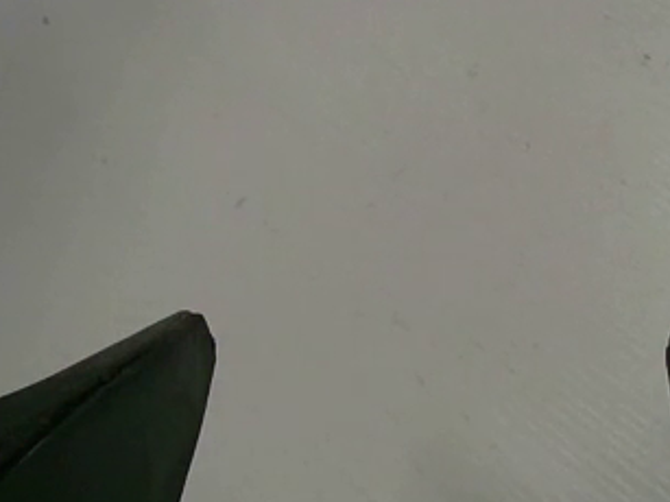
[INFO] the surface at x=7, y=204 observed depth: 0.494 metres
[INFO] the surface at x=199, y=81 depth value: 0.426 metres
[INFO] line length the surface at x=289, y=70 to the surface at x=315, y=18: 0.026 metres
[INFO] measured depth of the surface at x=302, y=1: 0.397 metres
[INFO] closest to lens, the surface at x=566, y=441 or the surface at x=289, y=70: the surface at x=566, y=441
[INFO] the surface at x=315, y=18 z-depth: 0.390 metres
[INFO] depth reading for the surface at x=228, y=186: 0.399 metres
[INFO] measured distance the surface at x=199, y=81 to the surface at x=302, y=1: 0.066 metres
